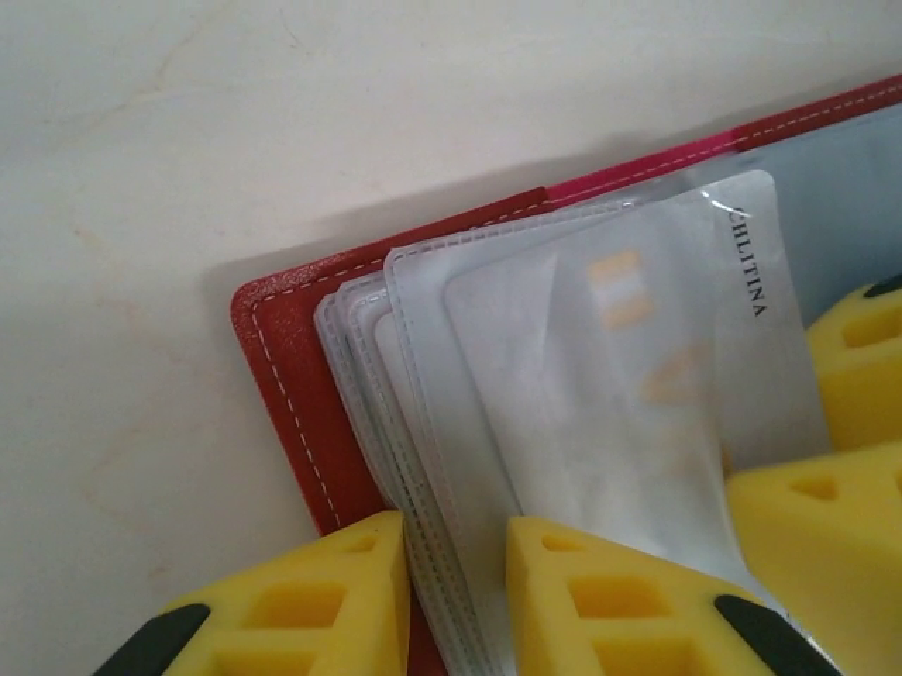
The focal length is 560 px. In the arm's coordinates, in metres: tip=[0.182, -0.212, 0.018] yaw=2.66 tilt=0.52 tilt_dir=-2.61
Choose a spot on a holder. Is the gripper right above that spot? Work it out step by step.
Holder: pixel (289, 382)
Where the gripper would land: (460, 543)
Offset right in the image ≈ -0.027 m
Offset up in the image ≈ 0.029 m
Image right, in the arm's axes = (cos(yaw), sin(yaw)) = (cos(2.66), sin(2.66)) = (-0.886, 0.463)
Image up, in the arm's axes = (-sin(yaw), cos(yaw)) = (-0.463, -0.886)
Move = offset right × image right + offset up × image up = -0.027 × (-0.886, 0.463) + 0.029 × (-0.463, -0.886) = (0.010, -0.038) m
Goal = tip + move = (0.182, -0.212) + (0.010, -0.038) = (0.192, -0.250) m
Length of the move = √(0.010² + (-0.038)²) = 0.039 m
Lined up (within 0.02 m)? 0.039 ≥ 0.02, so no
